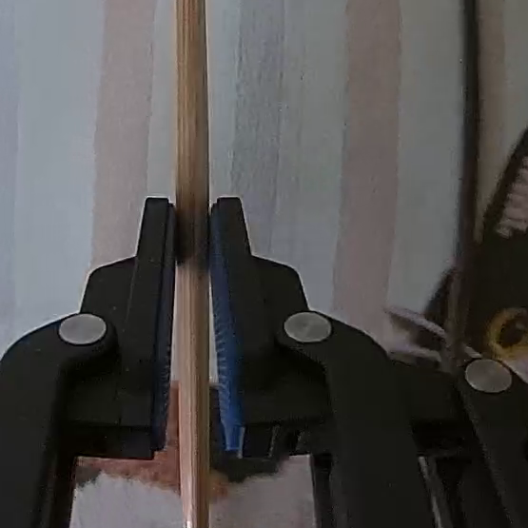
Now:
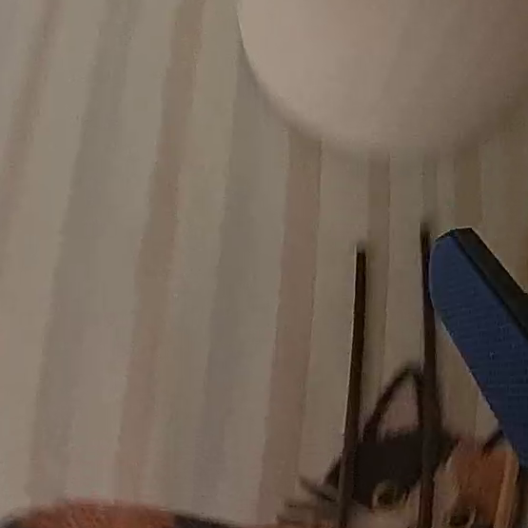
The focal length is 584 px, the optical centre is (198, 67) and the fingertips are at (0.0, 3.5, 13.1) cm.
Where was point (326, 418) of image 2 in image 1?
[429, 193]
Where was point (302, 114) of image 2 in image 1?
out of view
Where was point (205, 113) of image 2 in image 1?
out of view
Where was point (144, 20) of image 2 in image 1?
out of view
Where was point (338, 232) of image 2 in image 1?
out of view
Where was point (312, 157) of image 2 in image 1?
out of view
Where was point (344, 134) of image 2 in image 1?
out of view
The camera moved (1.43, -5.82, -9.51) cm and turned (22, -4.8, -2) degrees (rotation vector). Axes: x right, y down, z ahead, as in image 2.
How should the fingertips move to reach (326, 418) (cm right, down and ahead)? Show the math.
Same point in image 1: (429, 193)
Lens distortion: significant, but it mostly cancels in the depth
Corrected for the turn = (429, 193) rotated by (-22, 4.8, 2) degrees = (529, 488)
Disparity in x = 529 − 326 = 203 px
Pixels from centre = 529 − 198 = 331 px
Depth = (focal length × move right − pixels from centre × move ahead) / disparity = (584 × 1.43 − 331 × (-9.51)) / 203 = (835.12 − (-3147.81)) / 203 = 3982.93 / 203 = 19.6 cm
Right of the camera ≈ 5.0 cm
Down from the camera ≈ 13.8 cm
From the fingertips = (right, down, depth) − fingertips = (5.0, 13.8, 19.6) − (0.0, 3.5, 13.1) = (5.0, 10.3, 6.5) cm
Between the fingers? no
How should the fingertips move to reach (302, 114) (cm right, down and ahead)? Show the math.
Same point in image 1: out of view, so can't triangulate
Depth ≈ 26.1 cm
Right of the camera = (x − centre x) × depth / focal length = (302 − 198) × 26.1 / 584 = 4.6 cm
Down from the camera = (y − centre y) × depth / focal length = (114 − 67) × 26.1 / 584 = 2.1 cm
From the fingertips = (right, down, depth) − fingertips = (4.6, 2.1, 26.1) − (0.0, 3.5, 13.1) = (4.6, -1.4, 13.0) cm
Between the fingers? no
